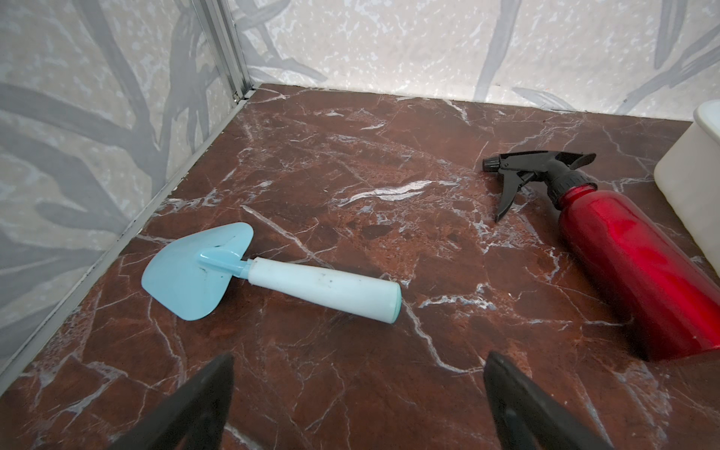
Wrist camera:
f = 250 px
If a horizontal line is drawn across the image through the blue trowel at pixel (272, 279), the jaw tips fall below it.
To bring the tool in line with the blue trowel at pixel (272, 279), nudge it left.
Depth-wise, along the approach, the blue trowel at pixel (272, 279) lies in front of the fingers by 75 millimetres.
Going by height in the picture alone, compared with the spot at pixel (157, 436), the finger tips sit higher.
